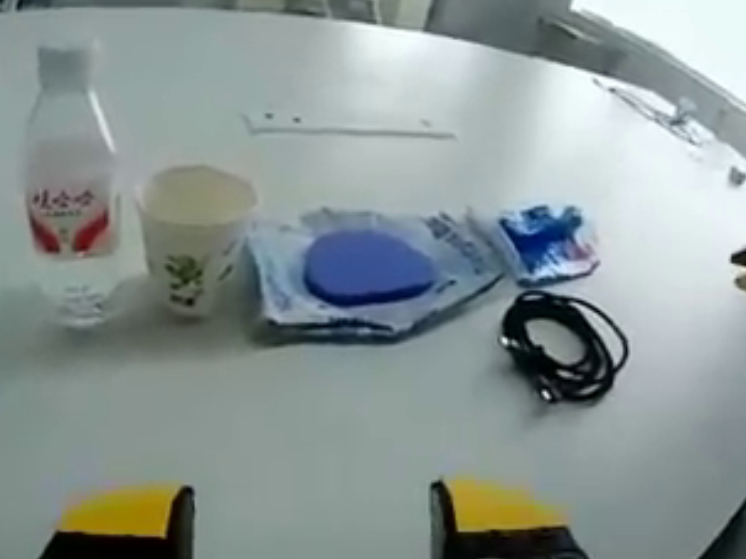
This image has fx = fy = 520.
Prompt: Any idea how wide the cup at (195, 208) is?
Response: Roughly 2.6in

Prompt: I'm wondering how far the cup at (195, 208) is from the blue disc at (355, 269).
Response: Roughly 5.0in

Prompt: Say which is nearer to the lens: the cup at (195, 208) or the blue disc at (355, 269).
Response: The cup

Prompt: Longest side of the cup at (195, 208) — how long?
Response: Roughly 3.7in

Prompt: Estimate how far from the lens the bottle at (70, 153) is.
Response: Roughly 9.3in

